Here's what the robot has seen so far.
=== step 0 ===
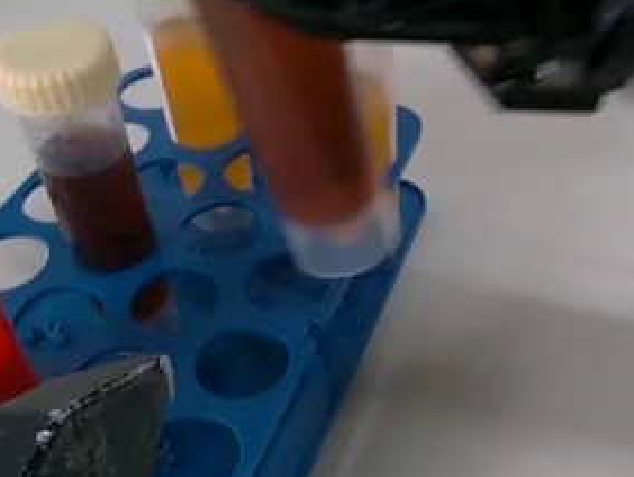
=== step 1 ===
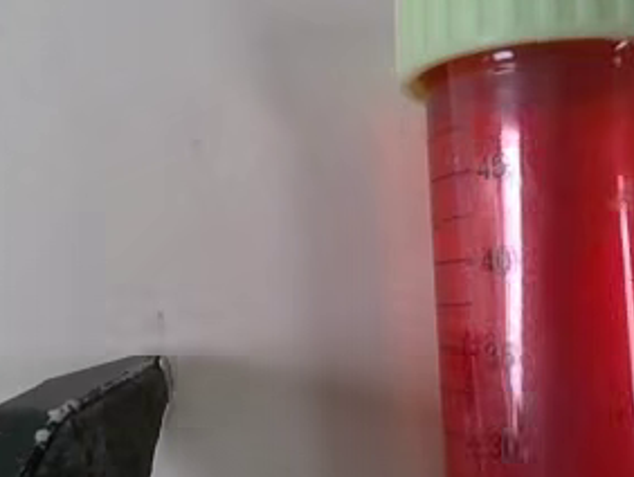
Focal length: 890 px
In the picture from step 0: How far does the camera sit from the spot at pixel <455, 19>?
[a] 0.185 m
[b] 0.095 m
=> [a]
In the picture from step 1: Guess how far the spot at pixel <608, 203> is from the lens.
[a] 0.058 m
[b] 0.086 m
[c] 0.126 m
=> [b]
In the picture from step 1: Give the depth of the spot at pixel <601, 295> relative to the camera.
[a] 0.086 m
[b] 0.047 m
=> [a]
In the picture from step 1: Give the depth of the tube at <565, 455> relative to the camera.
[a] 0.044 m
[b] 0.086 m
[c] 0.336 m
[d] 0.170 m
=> [b]
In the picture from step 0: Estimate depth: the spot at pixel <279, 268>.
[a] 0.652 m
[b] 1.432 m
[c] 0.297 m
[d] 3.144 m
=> [c]
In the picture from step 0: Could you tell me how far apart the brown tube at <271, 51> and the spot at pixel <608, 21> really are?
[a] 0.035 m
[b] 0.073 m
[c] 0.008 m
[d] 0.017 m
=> [b]
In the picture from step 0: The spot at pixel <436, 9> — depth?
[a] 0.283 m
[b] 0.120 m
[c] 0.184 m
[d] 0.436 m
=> [c]
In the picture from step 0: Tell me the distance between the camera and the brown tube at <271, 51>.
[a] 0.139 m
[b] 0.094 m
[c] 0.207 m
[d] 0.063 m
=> [c]
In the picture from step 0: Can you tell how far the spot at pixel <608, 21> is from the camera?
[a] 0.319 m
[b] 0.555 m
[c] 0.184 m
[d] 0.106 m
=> [c]
